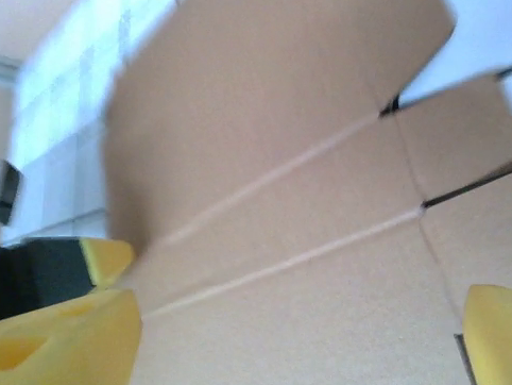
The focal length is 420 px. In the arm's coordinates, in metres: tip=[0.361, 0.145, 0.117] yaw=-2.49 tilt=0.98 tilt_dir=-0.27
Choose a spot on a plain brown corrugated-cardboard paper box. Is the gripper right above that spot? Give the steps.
Plain brown corrugated-cardboard paper box: pixel (295, 278)
Where the gripper would land: (478, 286)
Offset right in the picture ≈ -0.100 m
Offset up in the picture ≈ 0.003 m
Picture right, in the arm's axes = (cos(yaw), sin(yaw)) = (cos(-2.49), sin(-2.49)) = (-0.795, -0.606)
Picture up, in the arm's axes = (-sin(yaw), cos(yaw)) = (0.606, -0.795)
Move = offset right · picture right + offset up · picture up = -0.100 · (-0.795, -0.606) + 0.003 · (0.606, -0.795) = (0.081, 0.058) m
Goal = tip + move = (0.361, 0.145) + (0.081, 0.058) = (0.442, 0.203) m
Distance to move = √(0.081² + 0.058²) = 0.100 m
Lined up (within 0.02 m)? 0.100 ≥ 0.02, so no
